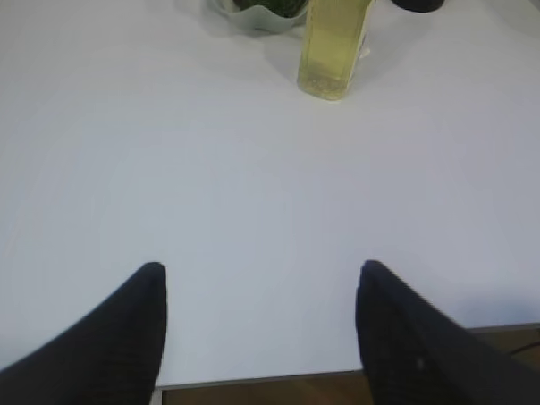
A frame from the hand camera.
### which way in the cam pic up or down so the jaws face the bottle at (341, 0)
Answer in a sentence.
It's up.

### Say whether the arm needs to shift left or right to align with the bottle at (341, 0). Tell me briefly.
Looks like right.

### How far does the hand have to reach forward to get level with the bottle at (341, 0)? A rough figure will do. Tell me briefly.
0.34 m ahead.

